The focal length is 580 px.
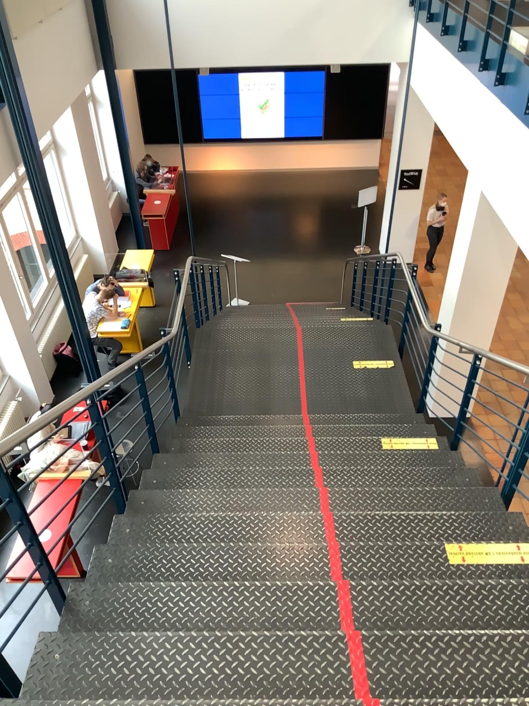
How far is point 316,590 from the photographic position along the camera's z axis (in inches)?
94.2

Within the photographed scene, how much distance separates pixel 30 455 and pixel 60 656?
0.71 meters

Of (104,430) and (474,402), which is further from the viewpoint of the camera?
(474,402)

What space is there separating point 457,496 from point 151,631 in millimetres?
1963

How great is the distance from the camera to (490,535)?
289cm

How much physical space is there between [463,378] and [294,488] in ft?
4.87

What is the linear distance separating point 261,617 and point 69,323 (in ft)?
5.29

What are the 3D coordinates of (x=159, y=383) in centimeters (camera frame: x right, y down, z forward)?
(-78, 29, 441)

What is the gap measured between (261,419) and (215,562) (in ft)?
7.35

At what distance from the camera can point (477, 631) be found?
2.11 metres

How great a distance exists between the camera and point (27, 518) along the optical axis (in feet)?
6.97

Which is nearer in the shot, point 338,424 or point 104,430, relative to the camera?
point 104,430

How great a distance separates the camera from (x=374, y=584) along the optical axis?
2404 millimetres

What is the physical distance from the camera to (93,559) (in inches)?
104

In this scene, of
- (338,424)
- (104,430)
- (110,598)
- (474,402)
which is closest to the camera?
(110,598)

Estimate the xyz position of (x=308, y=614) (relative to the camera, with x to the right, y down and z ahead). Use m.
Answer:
(0.17, 1.03, 2.22)

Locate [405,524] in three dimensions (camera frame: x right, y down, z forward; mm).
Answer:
(722, 909, 2975)

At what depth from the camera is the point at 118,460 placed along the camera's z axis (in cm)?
335

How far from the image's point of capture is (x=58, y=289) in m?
2.80

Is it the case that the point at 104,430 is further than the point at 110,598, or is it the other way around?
the point at 104,430

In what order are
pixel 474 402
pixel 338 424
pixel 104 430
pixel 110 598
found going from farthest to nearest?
1. pixel 338 424
2. pixel 474 402
3. pixel 104 430
4. pixel 110 598

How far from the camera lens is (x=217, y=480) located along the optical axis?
11.7 ft

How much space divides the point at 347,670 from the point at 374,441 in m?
2.41
